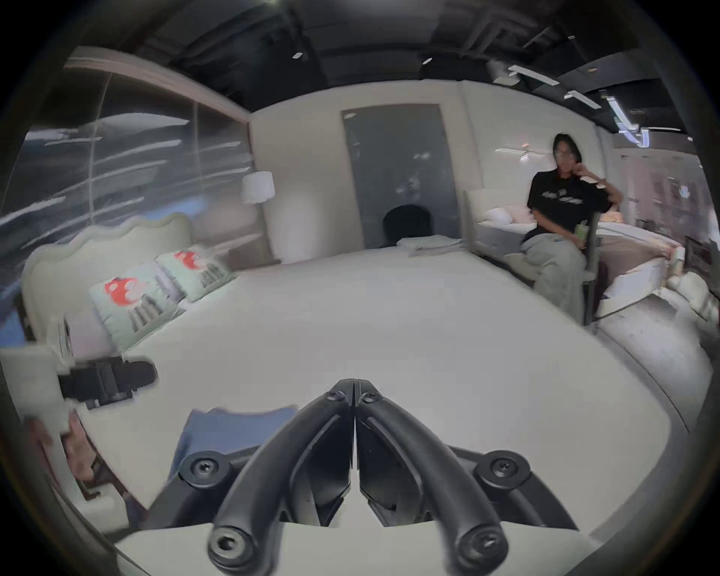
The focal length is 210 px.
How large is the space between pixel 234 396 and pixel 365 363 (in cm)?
25.5

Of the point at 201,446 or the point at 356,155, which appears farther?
the point at 356,155

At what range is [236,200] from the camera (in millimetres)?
2006

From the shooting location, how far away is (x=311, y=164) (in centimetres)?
234.6

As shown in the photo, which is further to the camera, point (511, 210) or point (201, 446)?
point (511, 210)

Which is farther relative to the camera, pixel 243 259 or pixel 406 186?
pixel 406 186

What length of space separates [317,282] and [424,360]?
2.043ft

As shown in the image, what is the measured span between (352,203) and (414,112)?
146.0cm

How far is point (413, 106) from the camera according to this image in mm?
1968

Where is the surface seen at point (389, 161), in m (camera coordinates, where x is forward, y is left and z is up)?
(2.296, -0.366, 1.567)

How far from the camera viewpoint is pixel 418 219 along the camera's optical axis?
1940 mm

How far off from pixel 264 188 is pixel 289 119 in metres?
1.097

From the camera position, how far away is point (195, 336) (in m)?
0.560

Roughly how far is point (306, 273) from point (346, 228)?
1.653m

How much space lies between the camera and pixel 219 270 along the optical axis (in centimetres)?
112.0

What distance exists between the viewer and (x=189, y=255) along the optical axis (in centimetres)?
100.8

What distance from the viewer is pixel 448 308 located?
0.514m

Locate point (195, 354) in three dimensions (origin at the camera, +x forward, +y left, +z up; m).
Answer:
(0.454, 0.452, -0.181)

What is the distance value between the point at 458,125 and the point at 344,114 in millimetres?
1474

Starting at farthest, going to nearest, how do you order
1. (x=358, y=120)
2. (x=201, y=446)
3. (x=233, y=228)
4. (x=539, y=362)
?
(x=358, y=120) > (x=233, y=228) > (x=539, y=362) > (x=201, y=446)

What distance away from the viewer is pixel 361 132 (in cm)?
221.9

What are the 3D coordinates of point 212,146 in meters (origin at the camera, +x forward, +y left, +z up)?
(1.541, 1.550, 1.493)

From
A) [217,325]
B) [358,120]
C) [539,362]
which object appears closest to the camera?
[539,362]
